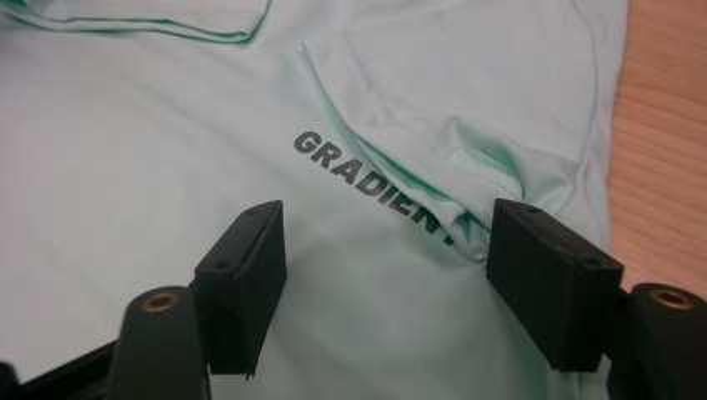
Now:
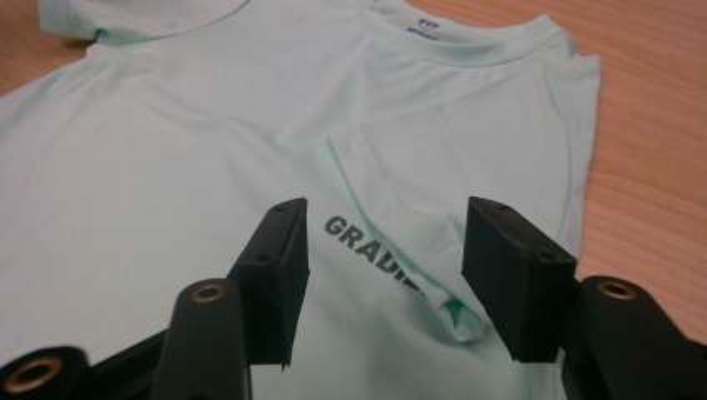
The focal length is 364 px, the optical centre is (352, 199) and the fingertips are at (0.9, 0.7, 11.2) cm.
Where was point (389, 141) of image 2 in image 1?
[375, 48]
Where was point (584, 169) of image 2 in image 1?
[613, 80]
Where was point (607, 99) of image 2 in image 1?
[637, 7]
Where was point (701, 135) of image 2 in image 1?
out of view
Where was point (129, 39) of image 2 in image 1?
out of view
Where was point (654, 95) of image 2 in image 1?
[695, 3]
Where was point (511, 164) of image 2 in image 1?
[524, 74]
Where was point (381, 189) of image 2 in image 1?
[365, 99]
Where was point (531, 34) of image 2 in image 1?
out of view
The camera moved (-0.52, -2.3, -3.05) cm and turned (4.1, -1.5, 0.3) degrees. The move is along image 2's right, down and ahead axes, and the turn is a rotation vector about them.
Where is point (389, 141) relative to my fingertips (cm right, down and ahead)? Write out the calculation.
Same point in image 1: (375, 48)
Lens distortion: small
With the camera's turn undone = (375, 48) rotated by (-4.1, 1.5, -0.3) degrees = (383, 77)
Parallax in y = 77 - 141 = -64 px
Pixels from centre = 77 - 199 = -122 px
Depth = (focal length * move down - pixels from centre * move ahead) / parallax = (364 * (-2.3) - (-122) * (-3.05)) / (-64) = (-837.2 - 372.1) / (-64) = -1209.3 / (-64) = 18.9 cm
Right of the camera = (x - centre x) * depth / focal length = (389 - 352) * 18.9 / 364 = 1.9 cm
Down from the camera = (y - centre y) * depth / focal length = (141 - 199) * 18.9 / 364 = -3.0 cm
Offset = (right, down, depth) - fingertips = (1.9, -3.0, 18.9) - (0.9, 0.7, 11.2) = (1.0, -3.7, 7.7) cm
Between the fingers? no
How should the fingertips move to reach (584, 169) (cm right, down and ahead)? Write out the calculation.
Same point in image 1: (613, 80)
Lens distortion: small
With the camera's turn undone = (613, 80) rotated by (-4.1, 1.5, -0.3) degrees = (621, 105)
Parallax in y = 105 - 169 = -64 px
Pixels from centre = 105 - 199 = -94 px
Depth = (focal length * move down - pixels from centre * move ahead) / parallax = (364 * (-2.3) - (-94) * (-3.05)) / (-64) = (-837.2 - 286.7) / (-64) = -1123.9 / (-64) = 17.6 cm
Right of the camera = (x - centre x) * depth / focal length = (584 - 352) * 17.6 / 364 = 11.2 cm
Down from the camera = (y - centre y) * depth / focal length = (169 - 199) * 17.6 / 364 = -1.5 cm
Offset = (right, down, depth) - fingertips = (11.2, -1.5, 17.6) - (0.9, 0.7, 11.2) = (10.3, -2.2, 6.4) cm
Between the fingers? no
